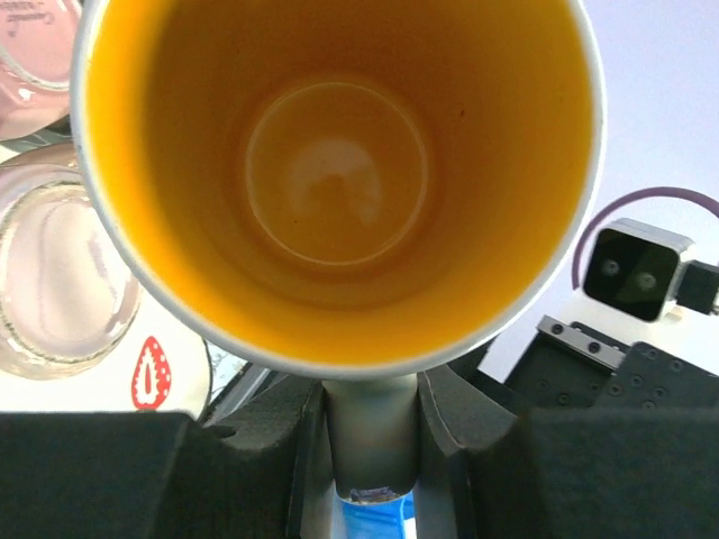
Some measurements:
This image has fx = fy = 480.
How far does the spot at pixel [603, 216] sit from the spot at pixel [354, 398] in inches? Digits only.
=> 27
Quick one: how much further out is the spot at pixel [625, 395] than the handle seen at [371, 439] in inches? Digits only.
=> 4
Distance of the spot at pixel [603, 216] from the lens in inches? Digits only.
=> 26
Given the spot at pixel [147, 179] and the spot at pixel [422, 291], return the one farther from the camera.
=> spot at pixel [422, 291]
